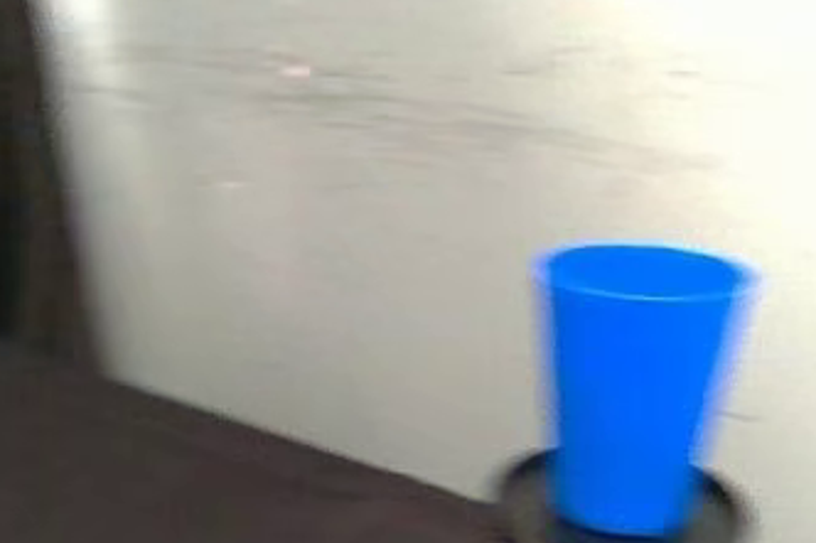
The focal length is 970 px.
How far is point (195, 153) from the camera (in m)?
0.970
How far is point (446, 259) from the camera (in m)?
0.842
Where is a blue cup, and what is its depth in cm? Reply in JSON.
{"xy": [642, 320], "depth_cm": 27.2}
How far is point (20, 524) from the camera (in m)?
0.488
